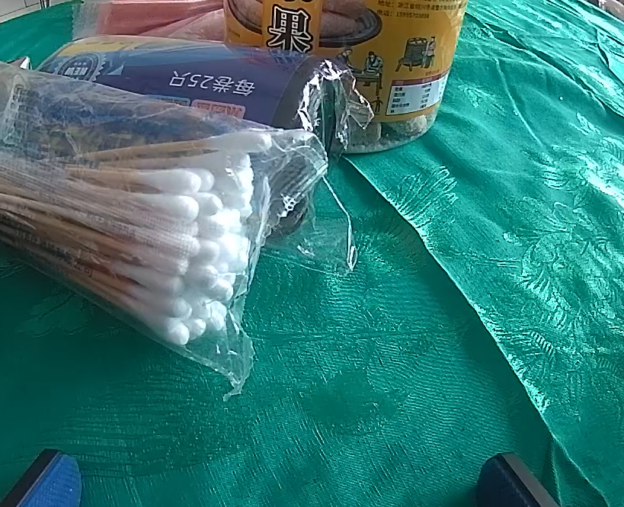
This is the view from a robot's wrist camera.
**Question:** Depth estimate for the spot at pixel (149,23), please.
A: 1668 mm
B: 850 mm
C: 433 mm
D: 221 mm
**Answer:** D

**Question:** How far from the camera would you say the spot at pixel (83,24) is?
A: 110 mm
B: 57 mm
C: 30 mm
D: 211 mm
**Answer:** D

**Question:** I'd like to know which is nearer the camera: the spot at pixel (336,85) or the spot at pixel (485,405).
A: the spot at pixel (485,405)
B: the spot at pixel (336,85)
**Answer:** A

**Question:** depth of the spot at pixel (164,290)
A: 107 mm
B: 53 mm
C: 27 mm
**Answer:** A

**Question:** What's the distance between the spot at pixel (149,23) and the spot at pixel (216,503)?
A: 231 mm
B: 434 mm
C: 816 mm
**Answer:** A

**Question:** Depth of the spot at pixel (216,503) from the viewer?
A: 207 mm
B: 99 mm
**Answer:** B

